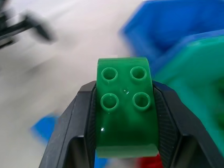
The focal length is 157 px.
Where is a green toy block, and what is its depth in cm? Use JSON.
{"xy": [125, 105], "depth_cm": 8.0}
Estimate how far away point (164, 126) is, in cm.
6.6
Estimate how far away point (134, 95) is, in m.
0.080
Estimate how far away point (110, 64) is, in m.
0.094
